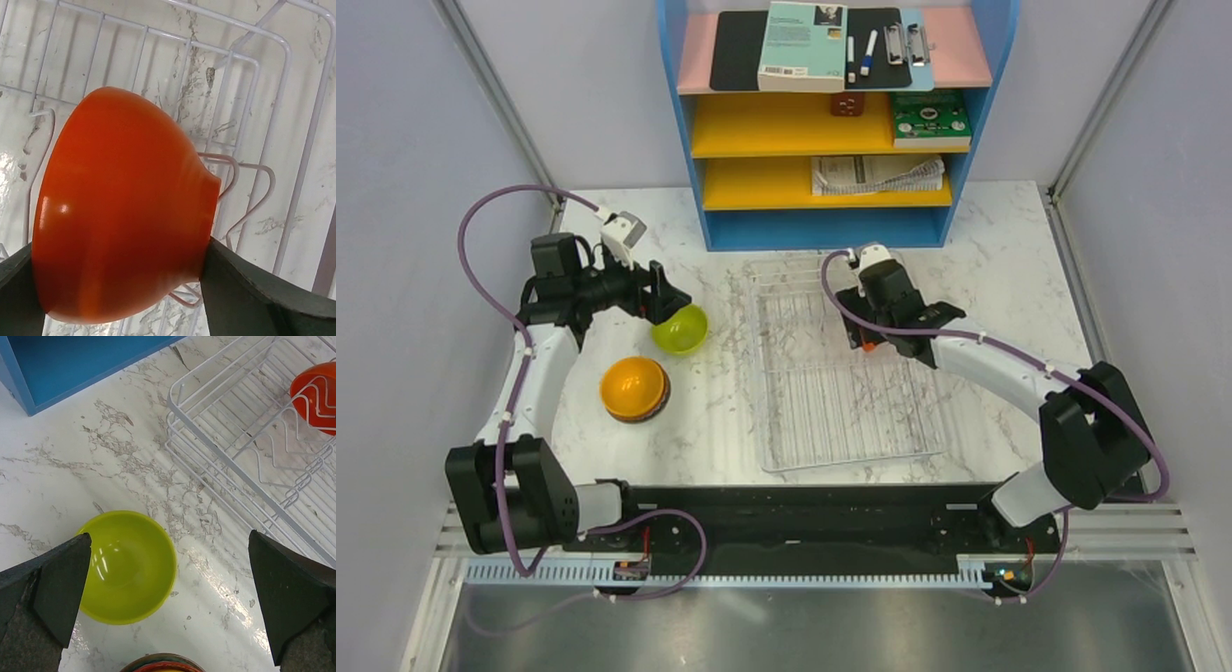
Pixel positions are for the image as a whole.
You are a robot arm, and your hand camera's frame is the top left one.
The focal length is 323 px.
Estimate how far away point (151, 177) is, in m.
0.114
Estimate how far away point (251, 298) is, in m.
0.085
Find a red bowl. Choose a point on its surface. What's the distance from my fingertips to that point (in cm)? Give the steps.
Where the fingertips would meet: pixel (125, 243), depth ~ 14.9 cm
Red bowl: pixel (115, 206), depth ~ 10.9 cm
Forward = object depth - fingertip depth = 10.9 - 14.9 = -4.0 cm
Right of the fingertips ~ -0.3 cm
Down from the fingertips ~ -1.8 cm
Total distance = sqrt(forward**2 + right**2 + down**2) = sqrt((-4.0)**2 + (-0.3)**2 + (-1.8)**2) = 4.4 cm
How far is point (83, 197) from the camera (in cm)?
10.6
